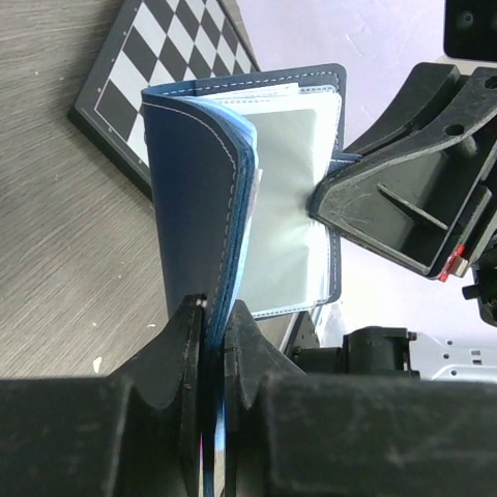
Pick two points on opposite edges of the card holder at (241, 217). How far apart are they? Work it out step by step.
Actual size ≈ 9.6 cm
Opposite edges: (241, 76), (269, 315)
Size in pixels = √((269 − 241)² + (315 − 76)²) = 241 px
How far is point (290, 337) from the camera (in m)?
0.597
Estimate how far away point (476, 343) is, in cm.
49.3
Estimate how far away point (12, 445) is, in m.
0.031
